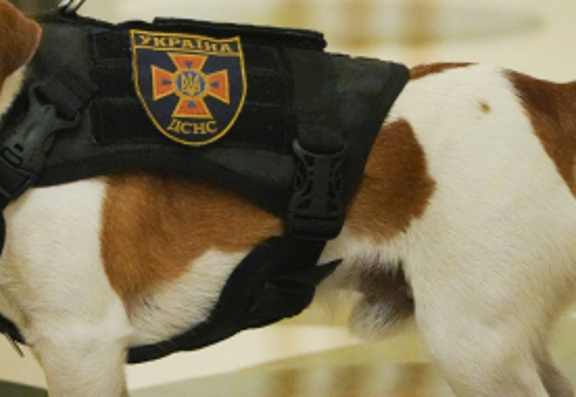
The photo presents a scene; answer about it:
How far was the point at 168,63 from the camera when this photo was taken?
19.4ft

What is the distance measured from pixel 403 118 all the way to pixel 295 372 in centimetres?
314

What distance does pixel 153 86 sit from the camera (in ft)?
19.2

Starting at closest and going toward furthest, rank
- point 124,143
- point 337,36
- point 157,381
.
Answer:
point 124,143, point 157,381, point 337,36

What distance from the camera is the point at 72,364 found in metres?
5.66

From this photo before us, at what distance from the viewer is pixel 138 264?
5825mm

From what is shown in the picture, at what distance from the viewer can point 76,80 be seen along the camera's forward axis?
19.2 feet

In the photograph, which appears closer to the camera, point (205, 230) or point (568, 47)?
point (205, 230)

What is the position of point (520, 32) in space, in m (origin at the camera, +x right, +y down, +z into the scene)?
(1.49, -1.06, 21.33)

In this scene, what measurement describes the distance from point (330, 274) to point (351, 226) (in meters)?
0.18

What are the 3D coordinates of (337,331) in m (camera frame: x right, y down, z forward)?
(0.15, 0.41, 10.29)

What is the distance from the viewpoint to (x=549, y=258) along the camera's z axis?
594 centimetres

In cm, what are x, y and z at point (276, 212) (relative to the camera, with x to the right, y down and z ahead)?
(-2, 2, 593)

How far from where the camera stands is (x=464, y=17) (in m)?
21.9

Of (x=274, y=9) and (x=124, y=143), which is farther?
(x=274, y=9)

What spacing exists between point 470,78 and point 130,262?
0.81 metres

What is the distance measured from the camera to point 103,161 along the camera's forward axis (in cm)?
577

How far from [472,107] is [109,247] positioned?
0.77 metres

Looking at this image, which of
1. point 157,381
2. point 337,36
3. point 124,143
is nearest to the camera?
point 124,143

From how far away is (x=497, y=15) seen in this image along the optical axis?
22500 mm

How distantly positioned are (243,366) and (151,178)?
3.38 metres

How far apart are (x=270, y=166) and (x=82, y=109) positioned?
37cm
